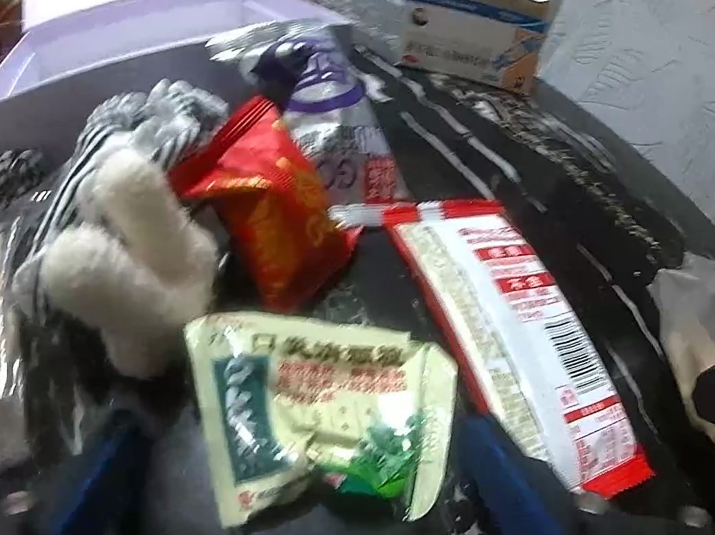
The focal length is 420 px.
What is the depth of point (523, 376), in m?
0.117
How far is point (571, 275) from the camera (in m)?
0.158
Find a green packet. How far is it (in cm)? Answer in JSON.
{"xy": [354, 405], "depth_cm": 10.7}
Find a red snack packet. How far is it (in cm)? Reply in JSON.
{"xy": [266, 188], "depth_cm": 12.4}
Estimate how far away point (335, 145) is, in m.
0.163
